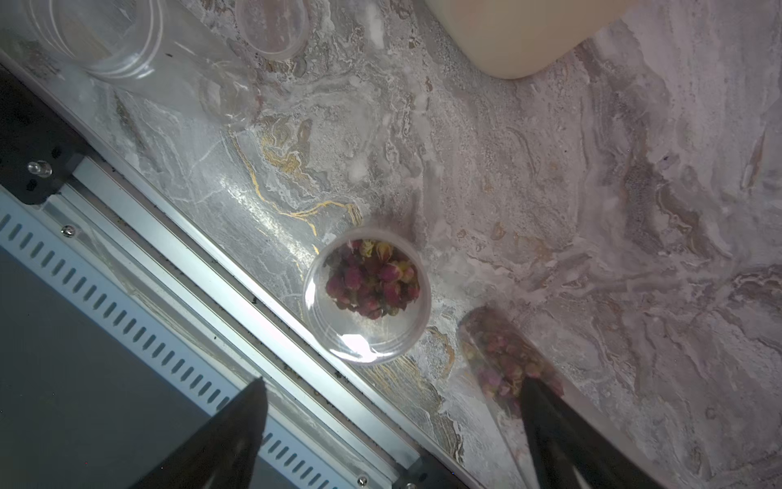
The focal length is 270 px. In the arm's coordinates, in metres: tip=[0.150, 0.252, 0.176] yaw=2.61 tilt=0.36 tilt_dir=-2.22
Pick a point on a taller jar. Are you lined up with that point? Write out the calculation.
Taller jar: pixel (504, 360)
Going straight down, the gripper lands at: (385, 278)
Gap right in the image ≈ 0.084 m
Gap up in the image ≈ -0.039 m
Image right, in the arm's axes = (cos(yaw), sin(yaw)) = (cos(2.61), sin(2.61)) = (-0.862, 0.507)
Image up, in the arm's axes = (-sin(yaw), cos(yaw)) = (-0.507, -0.862)
Move = gap right × image right + gap up × image up = 0.084 × (-0.862, 0.507) + (-0.039) × (-0.507, -0.862) = (-0.053, 0.076) m
Target = tip + move = (0.150, 0.252) + (-0.053, 0.076) = (0.097, 0.328) m
Distance to move = √((-0.053)² + 0.076²) = 0.093 m
Lined up (within 0.02 m)? 0.093 ≥ 0.02, so no
